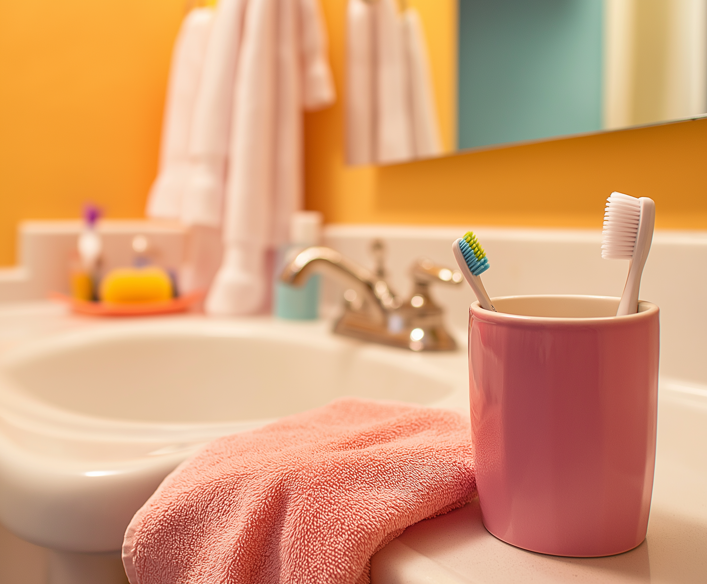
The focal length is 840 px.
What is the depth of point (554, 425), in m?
0.335
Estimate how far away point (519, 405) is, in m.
0.340
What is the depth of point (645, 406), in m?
0.339
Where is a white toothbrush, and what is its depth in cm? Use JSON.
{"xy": [628, 241], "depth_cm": 34.9}
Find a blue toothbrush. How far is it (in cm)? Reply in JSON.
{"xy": [473, 265], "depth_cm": 37.0}
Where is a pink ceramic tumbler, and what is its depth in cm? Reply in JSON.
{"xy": [564, 421], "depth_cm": 33.4}
